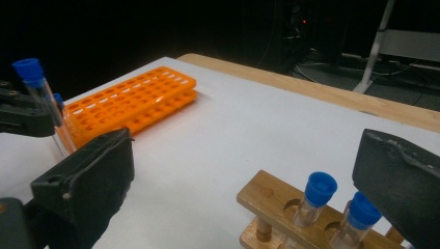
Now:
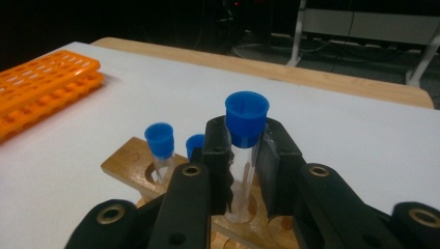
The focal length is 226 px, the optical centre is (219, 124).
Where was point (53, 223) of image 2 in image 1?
[165, 231]
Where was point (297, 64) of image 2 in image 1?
[367, 88]
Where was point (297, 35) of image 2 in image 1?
[372, 57]
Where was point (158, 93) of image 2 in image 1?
[247, 116]
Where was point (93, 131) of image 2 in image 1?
[191, 146]
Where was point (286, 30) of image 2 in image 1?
[356, 50]
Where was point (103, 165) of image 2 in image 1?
[238, 196]
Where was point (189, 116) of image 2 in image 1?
[282, 144]
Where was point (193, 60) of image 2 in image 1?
[276, 83]
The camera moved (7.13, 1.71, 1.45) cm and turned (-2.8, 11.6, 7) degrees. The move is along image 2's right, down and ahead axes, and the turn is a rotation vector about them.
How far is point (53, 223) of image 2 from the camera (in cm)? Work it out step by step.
Match in image 1: (165, 231)
Lens distortion: small
Corrected for the turn = (165, 231) rotated by (2.8, -11.6, -7) degrees = (129, 233)
Shift in x = 129 - 53 = 76 px
Pixels from centre = 129 - 219 = -90 px
Depth = (focal length * move right - pixels from centre * move ahead) / shift = (226 * 7.13 - (-90) * 1.45) / 76 = (1611.38 - (-130.5)) / 76 = 1741.88 / 76 = 22.9 cm
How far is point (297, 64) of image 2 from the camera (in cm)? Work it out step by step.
Match in image 1: (367, 88)
Lens distortion: small
Corrected for the turn = (367, 88) rotated by (2.8, -11.6, -7) degrees = (304, 67)
Shift in x = 304 - 297 = 7 px, too small to triangulate
Estimated depth ≈ 171.9 cm
